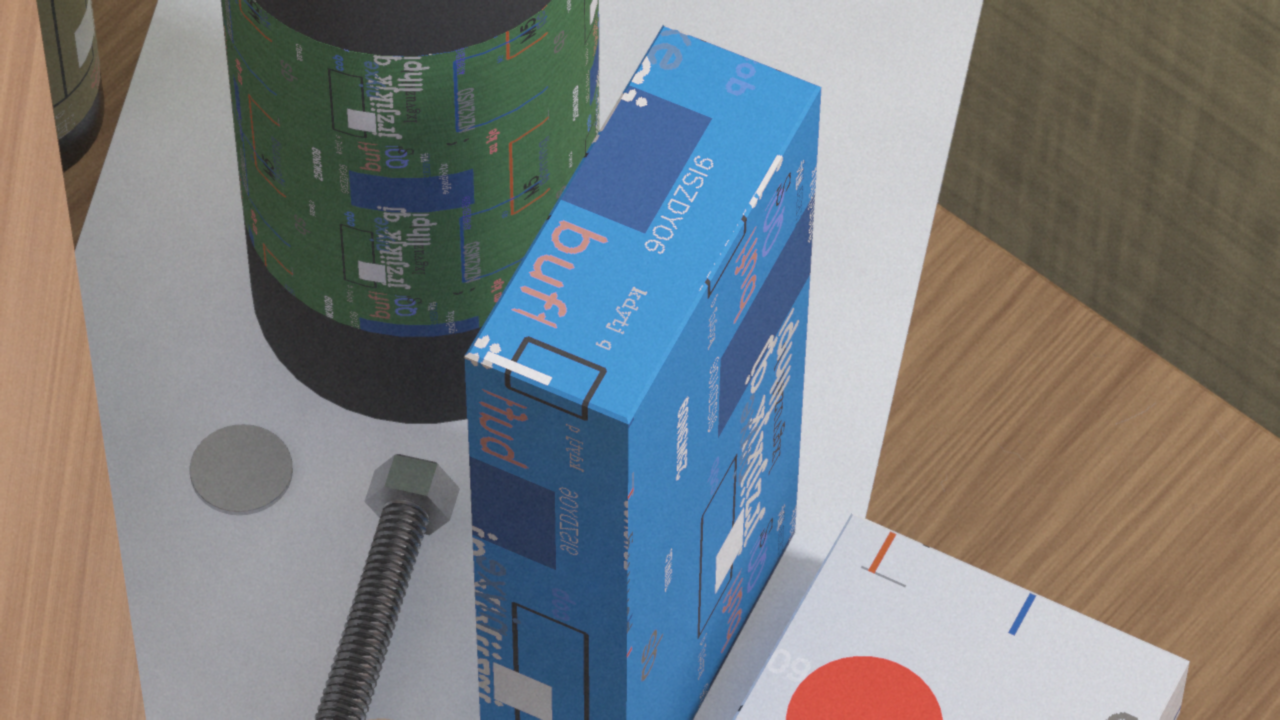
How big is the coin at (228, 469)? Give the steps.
Real span: about 2.5 cm
Edge pixels: (190, 469), (292, 469)
Apparent span = 292 - 190 = 102 px
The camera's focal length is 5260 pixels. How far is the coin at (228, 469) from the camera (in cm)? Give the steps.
Depth = focal length * real span / apparent span = 5260 * 2.5 / 102 = 128.9 cm
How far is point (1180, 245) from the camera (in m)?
1.692
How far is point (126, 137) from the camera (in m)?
1.348
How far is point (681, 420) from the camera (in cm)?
112.4
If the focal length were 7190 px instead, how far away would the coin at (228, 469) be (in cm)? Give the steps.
Depth = focal length * real span / apparent span = 7190 * 2.5 / 102 = 176.2 cm
